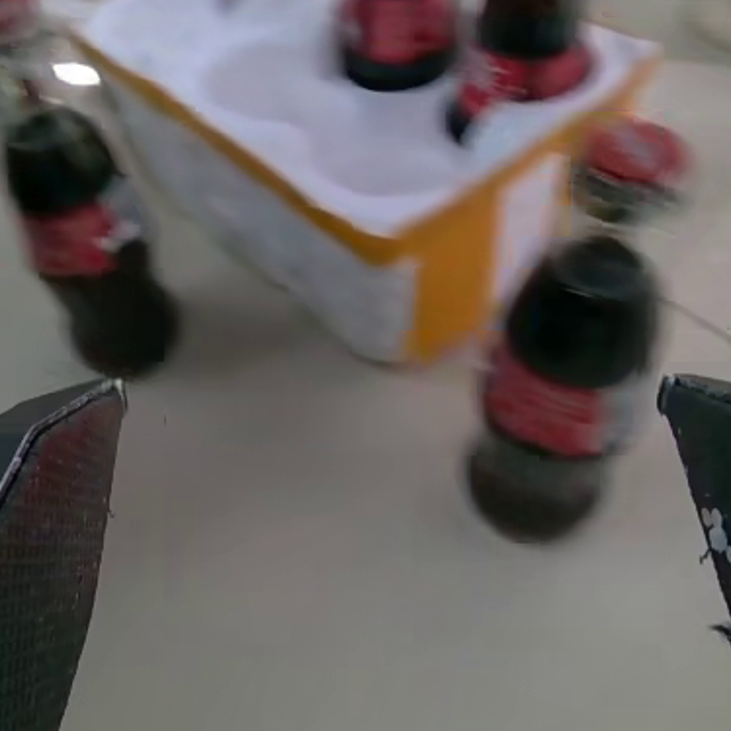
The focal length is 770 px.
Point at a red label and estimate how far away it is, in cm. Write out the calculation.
Pixel: (403, 28)
Opposite edges: (345, 30), (454, 19)
Apparent size = sqrt((454 - 345)^2 + (30 - 19)^2) = 110 px
Real size ≈ 4.8 cm
Distance = focal length * real size / apparent size = 770 * 4.8 / 110 = 33.6 cm
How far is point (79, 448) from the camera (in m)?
0.085
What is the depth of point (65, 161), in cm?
29.6
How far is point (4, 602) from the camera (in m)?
0.065
